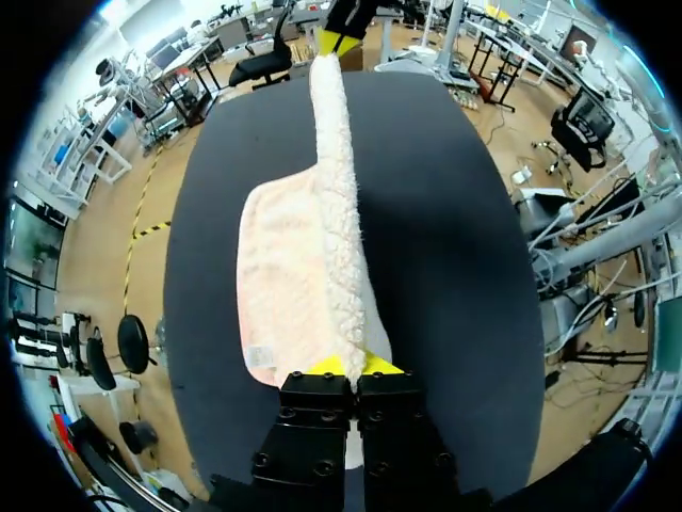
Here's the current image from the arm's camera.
direct distance the spot at pixel (x=223, y=340)–the spot at pixel (x=169, y=357) (inches) = 5.6
the spot at pixel (x=421, y=197) z-depth (inches) = 13.7
the spot at pixel (x=223, y=340) z distance from camera (inches) = 11.7
true distance the spot at pixel (x=197, y=306) to the spot at pixel (x=421, y=197) (inches) = 16.4
range to the spot at pixel (x=169, y=357) (inches) = 11.4
camera-to-spot at pixel (x=378, y=305) distance (inches) = 12.1
range the spot at pixel (x=195, y=428) to the spot at pixel (x=207, y=296) (inches) = 10.1
the spot at pixel (x=197, y=306) distance from viewpoint (inches) = 12.3
